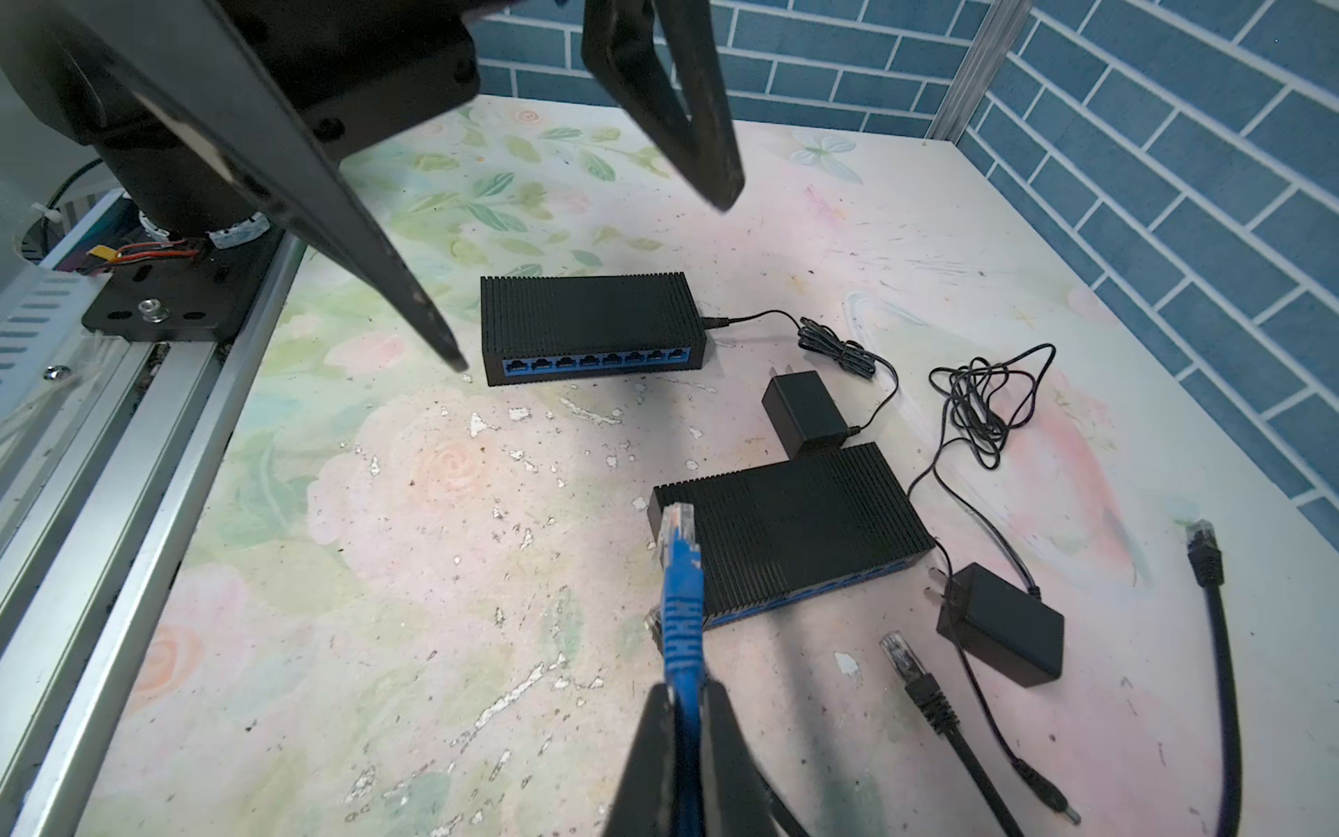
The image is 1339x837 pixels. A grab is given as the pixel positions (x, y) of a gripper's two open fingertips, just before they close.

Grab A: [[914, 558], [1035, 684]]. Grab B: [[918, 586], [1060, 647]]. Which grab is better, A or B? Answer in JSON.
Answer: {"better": "B", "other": "blocked"}

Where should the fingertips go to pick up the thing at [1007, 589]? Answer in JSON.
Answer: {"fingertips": [[911, 587], [1068, 665]]}

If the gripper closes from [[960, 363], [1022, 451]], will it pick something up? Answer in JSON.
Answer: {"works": true}

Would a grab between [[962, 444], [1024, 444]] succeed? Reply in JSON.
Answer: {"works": false, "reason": "slips"}

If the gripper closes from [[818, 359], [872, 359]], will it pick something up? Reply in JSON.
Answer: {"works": false, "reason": "too_narrow"}

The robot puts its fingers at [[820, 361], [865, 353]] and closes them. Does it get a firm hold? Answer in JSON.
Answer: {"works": false, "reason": "finger_hits_object"}

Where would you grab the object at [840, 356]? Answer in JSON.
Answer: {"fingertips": [[844, 381], [847, 338]]}

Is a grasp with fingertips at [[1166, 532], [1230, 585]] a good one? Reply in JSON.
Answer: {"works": true}

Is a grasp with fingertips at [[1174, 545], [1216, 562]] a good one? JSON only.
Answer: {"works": true}

